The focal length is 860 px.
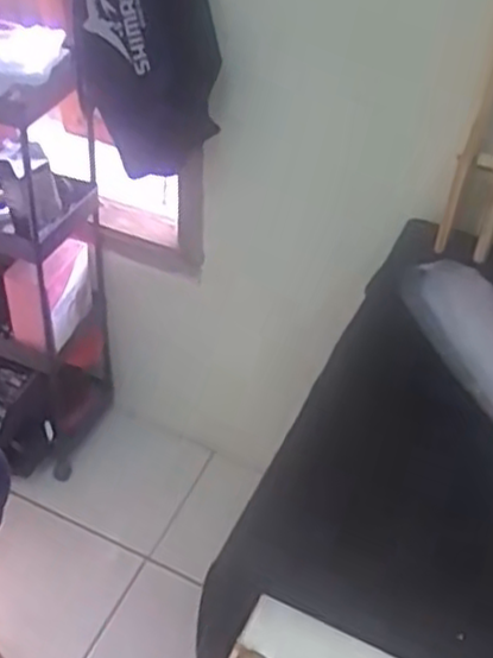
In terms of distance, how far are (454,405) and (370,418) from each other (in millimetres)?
99

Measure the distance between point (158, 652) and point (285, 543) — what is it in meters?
0.799

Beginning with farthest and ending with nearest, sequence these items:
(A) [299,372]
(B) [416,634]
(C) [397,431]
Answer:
(A) [299,372]
(C) [397,431]
(B) [416,634]

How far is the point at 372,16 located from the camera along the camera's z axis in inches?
43.02

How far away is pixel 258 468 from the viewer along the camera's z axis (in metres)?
1.753

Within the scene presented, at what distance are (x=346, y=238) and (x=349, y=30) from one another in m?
0.356

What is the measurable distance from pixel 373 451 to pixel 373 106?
51.3 cm

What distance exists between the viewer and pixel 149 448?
1.748 m

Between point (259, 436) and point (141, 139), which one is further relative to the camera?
point (259, 436)

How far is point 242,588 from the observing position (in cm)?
80.5

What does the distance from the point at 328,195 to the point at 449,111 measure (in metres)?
0.326

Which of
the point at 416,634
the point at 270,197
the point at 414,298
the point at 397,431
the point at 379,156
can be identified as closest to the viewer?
the point at 416,634

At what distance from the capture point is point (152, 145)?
1115 millimetres

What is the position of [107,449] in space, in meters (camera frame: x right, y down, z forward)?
(-0.284, 0.244, 1.748)

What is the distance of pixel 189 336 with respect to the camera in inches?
66.78

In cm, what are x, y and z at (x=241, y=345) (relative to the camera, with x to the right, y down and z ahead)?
(-1.1, 2.9, 166.1)

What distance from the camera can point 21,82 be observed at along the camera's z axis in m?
1.151

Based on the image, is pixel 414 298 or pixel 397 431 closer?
pixel 397 431

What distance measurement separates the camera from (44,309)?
1408 mm

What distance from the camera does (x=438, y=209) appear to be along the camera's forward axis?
1180 mm

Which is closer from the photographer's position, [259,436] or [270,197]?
[270,197]

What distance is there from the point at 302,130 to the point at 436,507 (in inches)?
26.43

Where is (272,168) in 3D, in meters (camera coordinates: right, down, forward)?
(0.043, -0.267, 1.416)
